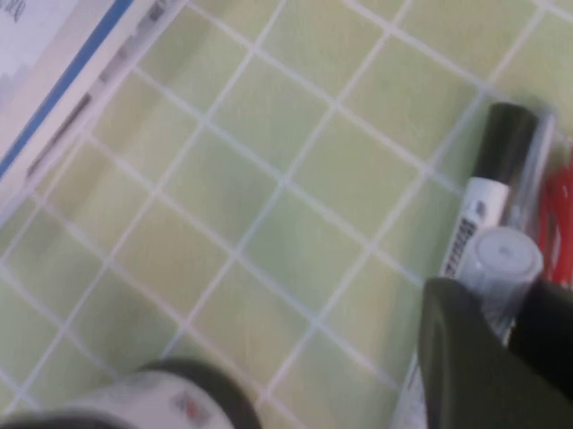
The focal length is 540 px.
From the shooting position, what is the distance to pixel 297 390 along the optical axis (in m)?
0.24

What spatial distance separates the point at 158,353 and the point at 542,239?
0.17m

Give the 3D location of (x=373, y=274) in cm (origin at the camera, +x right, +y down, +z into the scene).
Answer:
(4.1, 2.3, 23.3)

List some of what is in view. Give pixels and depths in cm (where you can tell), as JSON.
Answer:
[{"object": "black-capped marker", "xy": [503, 154], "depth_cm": 21.3}, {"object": "clear white pen", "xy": [503, 256]}]

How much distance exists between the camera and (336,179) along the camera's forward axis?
0.24 m

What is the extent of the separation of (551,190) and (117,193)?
0.19 meters

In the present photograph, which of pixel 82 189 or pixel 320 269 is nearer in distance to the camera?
pixel 320 269

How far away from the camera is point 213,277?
0.25m

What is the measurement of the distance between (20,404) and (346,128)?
0.21 meters

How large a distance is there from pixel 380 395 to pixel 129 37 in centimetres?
20.2

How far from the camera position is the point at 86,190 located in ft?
0.88

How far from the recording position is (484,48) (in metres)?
0.23

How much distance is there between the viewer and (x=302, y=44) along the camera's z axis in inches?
9.77

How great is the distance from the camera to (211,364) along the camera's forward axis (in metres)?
0.25

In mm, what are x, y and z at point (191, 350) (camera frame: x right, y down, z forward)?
(-41, 60, 250)

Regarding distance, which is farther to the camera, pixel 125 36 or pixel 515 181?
pixel 125 36

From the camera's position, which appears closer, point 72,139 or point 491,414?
point 491,414

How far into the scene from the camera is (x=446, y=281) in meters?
0.11
